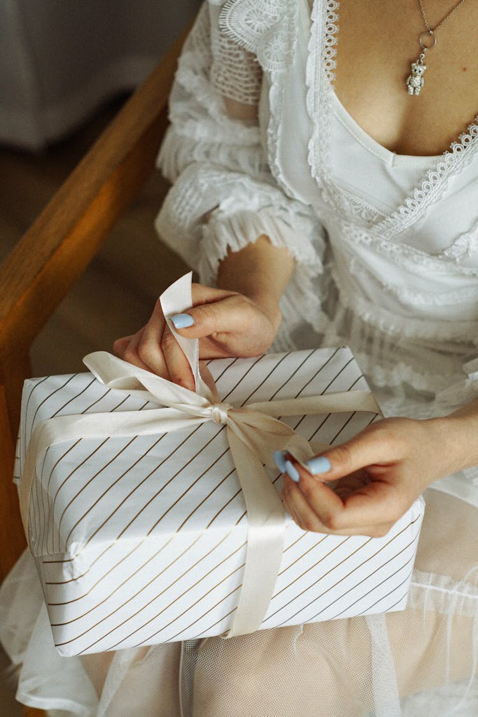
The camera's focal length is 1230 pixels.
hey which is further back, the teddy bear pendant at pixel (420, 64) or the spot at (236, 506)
teddy bear pendant at pixel (420, 64)
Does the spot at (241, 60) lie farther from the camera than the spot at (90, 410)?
yes
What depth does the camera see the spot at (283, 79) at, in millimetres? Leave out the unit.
922
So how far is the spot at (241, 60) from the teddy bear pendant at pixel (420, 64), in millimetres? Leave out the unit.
164
